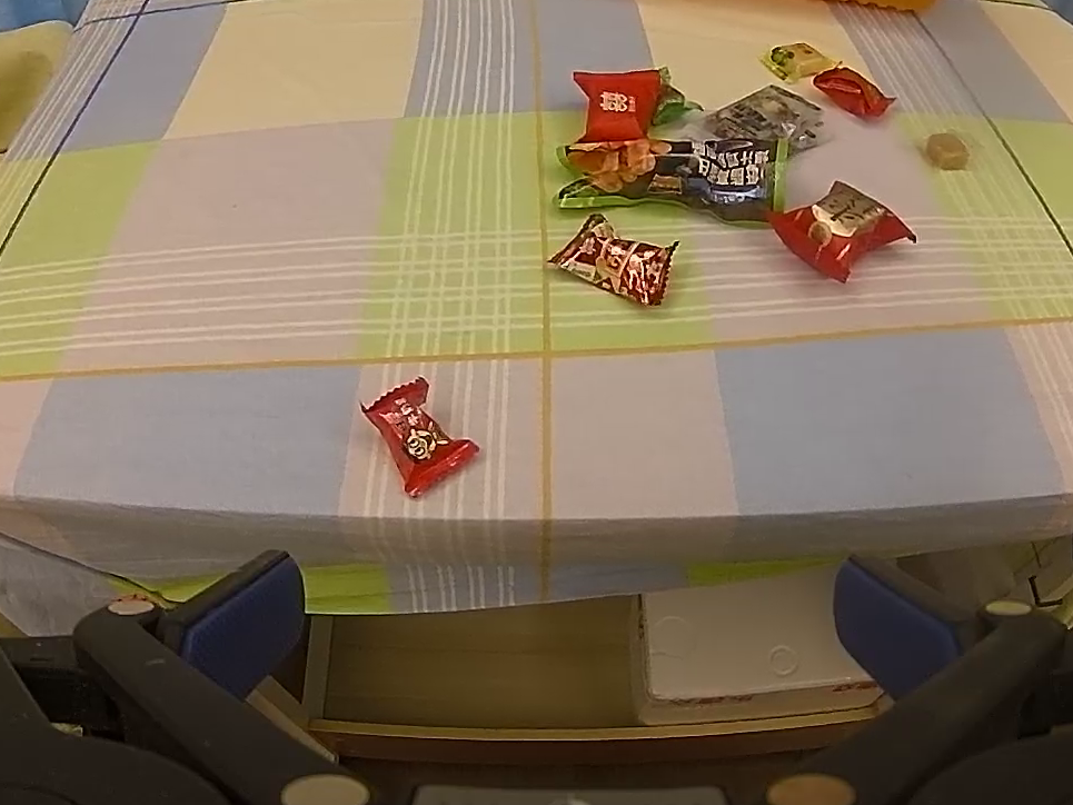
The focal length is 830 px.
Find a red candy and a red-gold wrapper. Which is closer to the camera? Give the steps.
Red candy: at (426, 454), depth: about 30.4 cm
Red-gold wrapper: at (631, 268), depth: about 36.3 cm
Compare the depths: 30.4 < 36.3
Answer: red candy
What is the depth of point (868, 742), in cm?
6.8
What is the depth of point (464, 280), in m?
0.375
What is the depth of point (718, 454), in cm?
32.1
